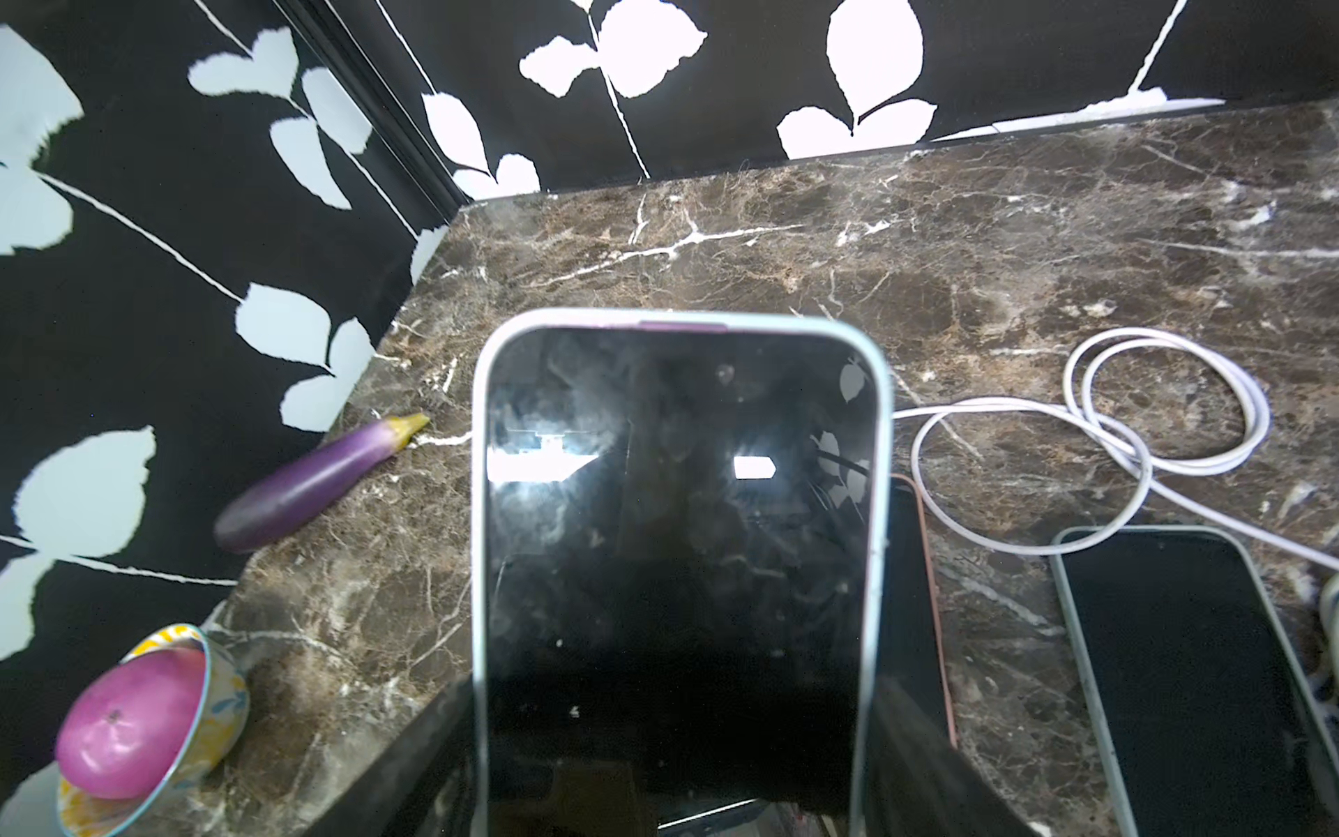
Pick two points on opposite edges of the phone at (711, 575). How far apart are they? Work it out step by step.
True span ≈ 7.2 cm
Opposite edges: (474, 571), (882, 578)
Span in the image = sqrt((882 - 474)^2 + (578 - 571)^2) = 408 px
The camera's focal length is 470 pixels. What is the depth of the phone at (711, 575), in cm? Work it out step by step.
Depth = focal length * true span / span in the image = 470 * 7.2 / 408 = 8.3 cm
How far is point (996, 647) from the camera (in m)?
0.239
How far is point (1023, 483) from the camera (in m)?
0.268
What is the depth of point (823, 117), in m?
0.429
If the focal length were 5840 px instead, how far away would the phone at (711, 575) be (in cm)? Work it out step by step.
Depth = focal length * true span / span in the image = 5840 * 7.2 / 408 = 103.1 cm
